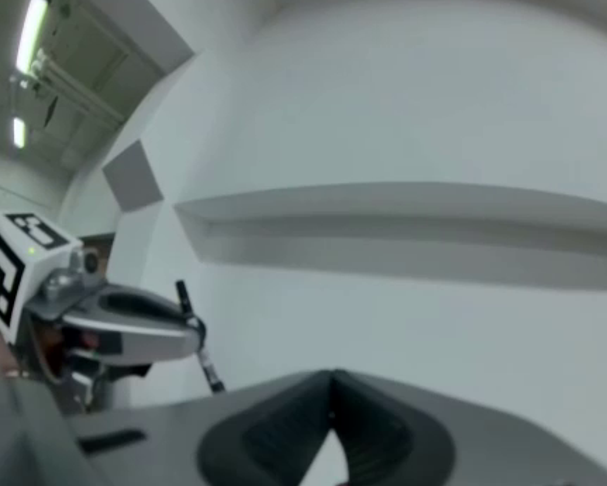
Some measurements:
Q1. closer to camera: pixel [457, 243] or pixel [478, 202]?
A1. pixel [478, 202]

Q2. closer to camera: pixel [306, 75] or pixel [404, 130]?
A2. pixel [404, 130]

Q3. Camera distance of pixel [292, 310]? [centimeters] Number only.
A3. 56.1

